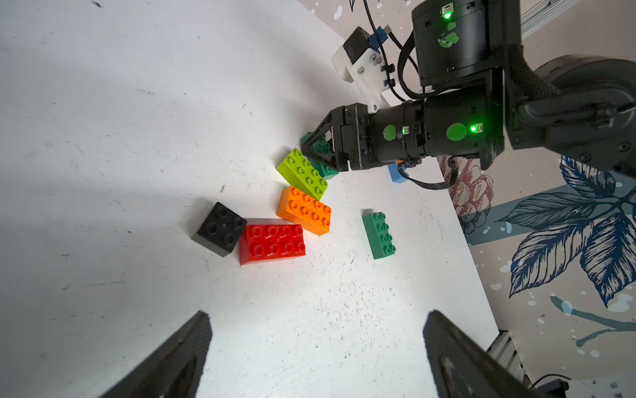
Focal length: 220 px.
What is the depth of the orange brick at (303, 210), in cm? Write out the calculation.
Real size ≈ 6.6 cm
Endpoints: (280, 199), (330, 223)
Size in the image = √((330 − 280)² + (223 − 199)²) = 55 px
Depth = focal length × real size ÷ size in the image = 220 × 6.6 ÷ 55 = 26.4 cm
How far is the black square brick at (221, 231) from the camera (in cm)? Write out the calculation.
Real size ≈ 3.1 cm
Endpoints: (204, 220), (237, 242)
Size in the image = √((237 − 204)² + (242 − 220)²) = 40 px
Depth = focal length × real size ÷ size in the image = 220 × 3.1 ÷ 40 = 17.1 cm
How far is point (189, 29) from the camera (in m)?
0.261
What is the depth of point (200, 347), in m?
0.087
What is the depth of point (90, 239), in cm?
15.0
